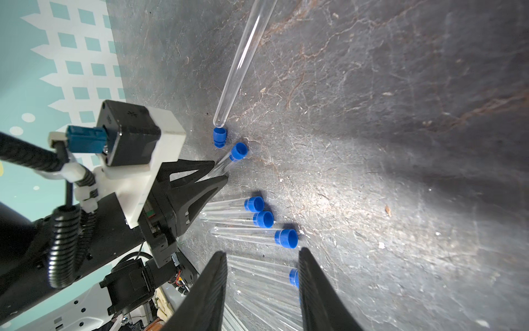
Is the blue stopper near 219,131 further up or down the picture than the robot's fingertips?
Up
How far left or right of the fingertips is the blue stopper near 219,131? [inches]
2.0 in left
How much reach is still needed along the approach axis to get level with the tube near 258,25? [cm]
About 12.5 cm
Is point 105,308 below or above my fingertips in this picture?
Below
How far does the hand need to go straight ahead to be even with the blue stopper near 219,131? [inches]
About 5.7 in
